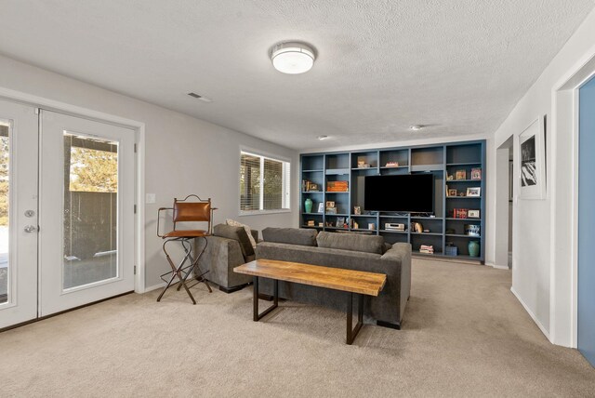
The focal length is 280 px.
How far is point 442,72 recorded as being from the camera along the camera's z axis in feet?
8.55

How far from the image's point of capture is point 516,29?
1.93m

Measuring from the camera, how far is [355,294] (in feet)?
8.75

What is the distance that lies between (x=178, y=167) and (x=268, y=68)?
2068 millimetres

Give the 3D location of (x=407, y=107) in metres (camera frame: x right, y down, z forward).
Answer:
(1.42, -1.18, 3.63)

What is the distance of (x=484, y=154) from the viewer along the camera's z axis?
5070mm

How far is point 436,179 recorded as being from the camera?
18.6 feet

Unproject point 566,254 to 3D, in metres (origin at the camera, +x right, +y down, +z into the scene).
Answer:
(2.12, 0.43, 2.21)

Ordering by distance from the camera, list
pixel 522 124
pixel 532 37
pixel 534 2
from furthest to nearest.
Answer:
pixel 522 124, pixel 532 37, pixel 534 2

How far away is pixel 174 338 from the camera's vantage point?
2.36m

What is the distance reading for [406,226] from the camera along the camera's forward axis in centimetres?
595

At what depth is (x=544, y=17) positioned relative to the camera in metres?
1.79

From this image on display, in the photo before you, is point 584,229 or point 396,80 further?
point 396,80

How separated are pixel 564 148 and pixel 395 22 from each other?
1.67 m

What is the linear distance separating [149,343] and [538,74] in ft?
13.7

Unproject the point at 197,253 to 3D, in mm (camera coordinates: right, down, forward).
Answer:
(-1382, 752, 3891)

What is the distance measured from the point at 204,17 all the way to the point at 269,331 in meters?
2.47

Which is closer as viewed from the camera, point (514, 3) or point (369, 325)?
point (514, 3)

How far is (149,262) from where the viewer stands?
139 inches

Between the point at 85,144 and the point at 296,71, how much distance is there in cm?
238

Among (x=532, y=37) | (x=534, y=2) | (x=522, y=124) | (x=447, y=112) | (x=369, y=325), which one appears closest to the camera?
(x=534, y=2)

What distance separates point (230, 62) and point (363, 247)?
2082 millimetres

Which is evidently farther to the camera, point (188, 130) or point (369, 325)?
point (188, 130)
